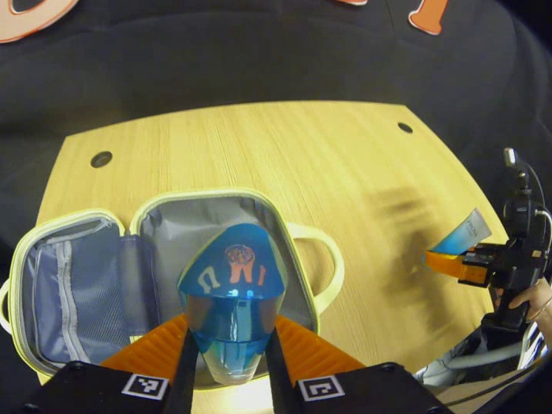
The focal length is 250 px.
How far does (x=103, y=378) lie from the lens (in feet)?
0.167

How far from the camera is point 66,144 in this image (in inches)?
17.74

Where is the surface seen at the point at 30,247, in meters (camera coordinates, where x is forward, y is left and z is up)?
(0.247, 0.395, -0.078)

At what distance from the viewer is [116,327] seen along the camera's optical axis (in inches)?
9.47

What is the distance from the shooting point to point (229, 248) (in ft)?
0.326

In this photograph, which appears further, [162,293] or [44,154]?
[44,154]

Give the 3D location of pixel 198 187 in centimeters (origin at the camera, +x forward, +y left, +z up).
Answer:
(44.3, 14.5, 4.2)

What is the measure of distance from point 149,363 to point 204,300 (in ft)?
0.145

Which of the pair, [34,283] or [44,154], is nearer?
[34,283]

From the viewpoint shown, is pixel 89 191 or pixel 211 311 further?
pixel 89 191

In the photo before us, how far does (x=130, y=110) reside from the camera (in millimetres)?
470

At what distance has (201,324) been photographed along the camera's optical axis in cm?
9.7

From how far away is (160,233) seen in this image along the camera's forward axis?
373mm

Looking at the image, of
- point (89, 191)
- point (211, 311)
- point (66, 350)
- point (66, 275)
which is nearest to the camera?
point (211, 311)

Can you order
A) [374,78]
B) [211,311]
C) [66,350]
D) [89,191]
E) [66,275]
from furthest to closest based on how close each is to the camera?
[374,78] > [89,191] > [66,275] > [66,350] > [211,311]

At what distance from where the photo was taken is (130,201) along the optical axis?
40.4 centimetres

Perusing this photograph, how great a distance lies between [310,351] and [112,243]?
0.339 meters

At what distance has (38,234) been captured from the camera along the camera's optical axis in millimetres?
260

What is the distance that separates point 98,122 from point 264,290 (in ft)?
2.028

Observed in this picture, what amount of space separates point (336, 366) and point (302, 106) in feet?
2.301

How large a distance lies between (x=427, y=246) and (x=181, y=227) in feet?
1.577

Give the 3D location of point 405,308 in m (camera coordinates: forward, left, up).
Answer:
(0.348, -0.230, -0.191)

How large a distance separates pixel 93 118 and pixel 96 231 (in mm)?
345
